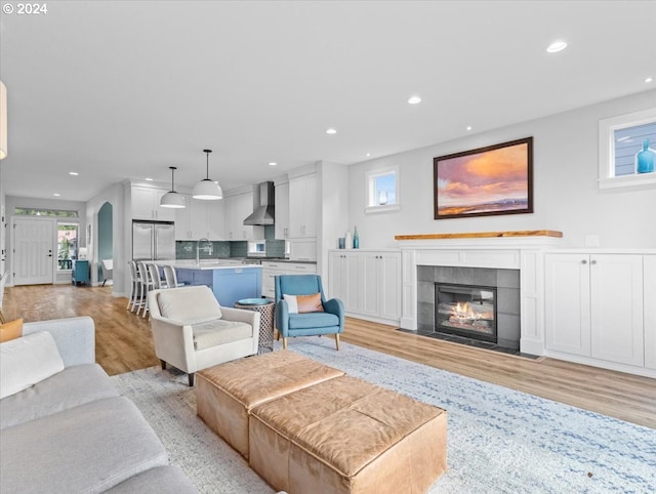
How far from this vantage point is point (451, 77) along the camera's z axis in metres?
3.20

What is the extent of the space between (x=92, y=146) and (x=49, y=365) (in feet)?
14.3

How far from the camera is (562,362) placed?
3645mm

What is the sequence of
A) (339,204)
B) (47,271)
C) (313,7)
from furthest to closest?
(47,271) > (339,204) > (313,7)

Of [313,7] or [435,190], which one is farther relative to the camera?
[435,190]

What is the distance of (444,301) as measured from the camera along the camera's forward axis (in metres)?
4.85

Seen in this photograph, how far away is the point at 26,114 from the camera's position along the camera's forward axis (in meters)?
3.96

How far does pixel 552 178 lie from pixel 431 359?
252 centimetres

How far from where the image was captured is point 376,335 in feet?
15.5

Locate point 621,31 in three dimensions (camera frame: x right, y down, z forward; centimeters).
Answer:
(207, -152, 251)

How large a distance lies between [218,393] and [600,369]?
11.6 ft

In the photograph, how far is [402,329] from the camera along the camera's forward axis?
505 cm

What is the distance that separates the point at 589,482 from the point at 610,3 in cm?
278

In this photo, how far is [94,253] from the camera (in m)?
10.9

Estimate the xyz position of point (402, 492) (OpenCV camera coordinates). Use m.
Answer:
(0.32, 1.06, 1.53)

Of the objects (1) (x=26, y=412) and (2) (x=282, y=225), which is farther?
(2) (x=282, y=225)

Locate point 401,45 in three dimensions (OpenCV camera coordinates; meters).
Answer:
(0.55, -1.53, 2.69)

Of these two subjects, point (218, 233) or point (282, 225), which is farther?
point (218, 233)

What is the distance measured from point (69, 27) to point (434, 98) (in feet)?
10.2

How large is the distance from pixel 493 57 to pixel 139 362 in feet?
14.1

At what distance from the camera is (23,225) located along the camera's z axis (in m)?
10.9

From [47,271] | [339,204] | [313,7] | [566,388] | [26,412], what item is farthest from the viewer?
[47,271]

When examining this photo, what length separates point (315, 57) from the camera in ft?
9.40
